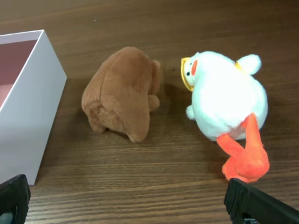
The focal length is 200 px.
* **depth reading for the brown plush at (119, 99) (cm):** 20.9
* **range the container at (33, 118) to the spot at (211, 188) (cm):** 21.5
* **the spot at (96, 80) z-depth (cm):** 21.8
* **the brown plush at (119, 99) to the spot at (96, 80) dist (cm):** 3.6
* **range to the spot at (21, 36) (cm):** 27.4
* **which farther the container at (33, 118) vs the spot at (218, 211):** container at (33, 118)
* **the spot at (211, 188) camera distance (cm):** 21.3
